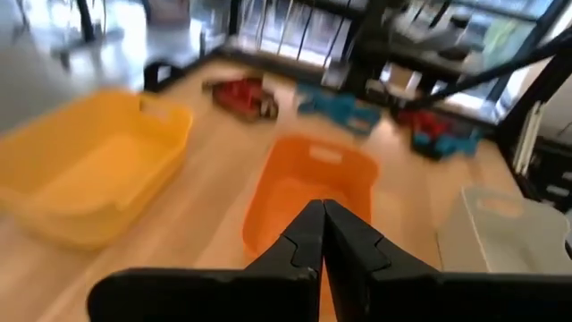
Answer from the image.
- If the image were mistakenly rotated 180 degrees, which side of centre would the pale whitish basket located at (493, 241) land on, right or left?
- left
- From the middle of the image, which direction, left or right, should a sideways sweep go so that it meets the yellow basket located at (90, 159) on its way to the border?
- left
